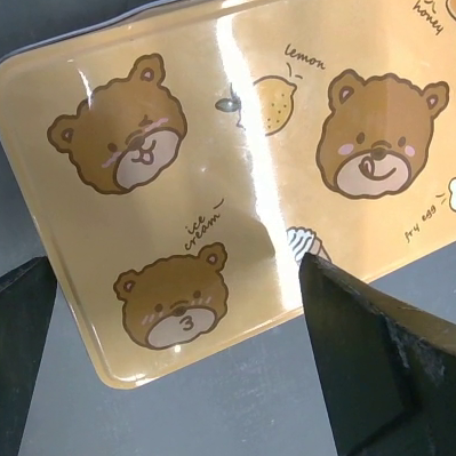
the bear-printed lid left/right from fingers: 0.008 m to the right.
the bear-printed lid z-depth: 0.138 m.
